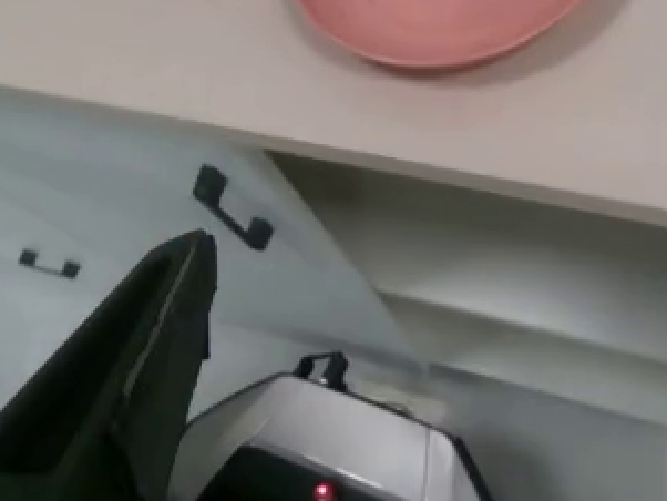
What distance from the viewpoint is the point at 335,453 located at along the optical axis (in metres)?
1.033

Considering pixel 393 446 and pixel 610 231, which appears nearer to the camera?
pixel 610 231

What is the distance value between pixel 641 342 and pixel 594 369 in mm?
273

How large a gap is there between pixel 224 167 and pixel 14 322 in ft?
3.521

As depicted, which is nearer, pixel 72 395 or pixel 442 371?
pixel 72 395

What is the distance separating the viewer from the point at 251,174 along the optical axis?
1.542 ft

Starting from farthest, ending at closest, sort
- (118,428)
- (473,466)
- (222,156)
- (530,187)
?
(473,466) → (222,156) → (530,187) → (118,428)

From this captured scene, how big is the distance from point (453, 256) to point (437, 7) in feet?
1.234

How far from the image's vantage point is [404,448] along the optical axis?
1003 millimetres

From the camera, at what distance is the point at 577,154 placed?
33.3cm

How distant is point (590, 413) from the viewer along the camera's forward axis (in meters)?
0.998

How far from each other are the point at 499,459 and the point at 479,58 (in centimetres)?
79.9

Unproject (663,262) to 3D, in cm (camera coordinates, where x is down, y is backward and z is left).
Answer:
(1.2, -66.3, -31.9)

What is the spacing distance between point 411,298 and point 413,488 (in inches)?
14.26

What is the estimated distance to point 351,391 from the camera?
1125 mm

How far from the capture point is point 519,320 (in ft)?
2.267

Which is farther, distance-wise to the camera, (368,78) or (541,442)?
(541,442)

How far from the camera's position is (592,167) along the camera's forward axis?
12.92 inches

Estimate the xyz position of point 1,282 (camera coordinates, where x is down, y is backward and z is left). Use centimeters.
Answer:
(6.2, -144.0, 61.3)

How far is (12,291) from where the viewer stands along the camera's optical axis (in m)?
1.425

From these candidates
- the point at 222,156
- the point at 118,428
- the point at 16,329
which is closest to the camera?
the point at 118,428

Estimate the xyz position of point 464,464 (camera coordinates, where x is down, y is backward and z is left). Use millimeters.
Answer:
(293, -966, -180)

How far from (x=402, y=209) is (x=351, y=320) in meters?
0.144
